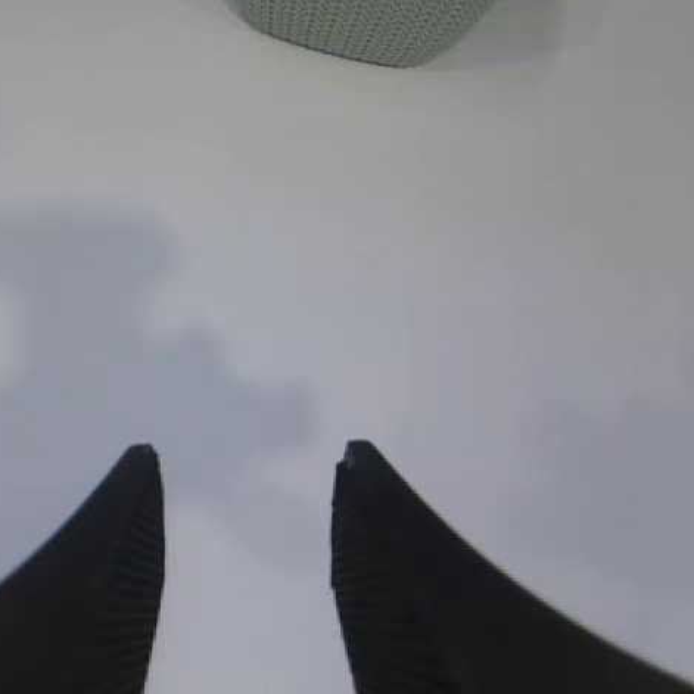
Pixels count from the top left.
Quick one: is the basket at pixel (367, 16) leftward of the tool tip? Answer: no
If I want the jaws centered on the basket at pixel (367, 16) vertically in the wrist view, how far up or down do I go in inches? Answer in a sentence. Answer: Offset is 2.3 inches up.
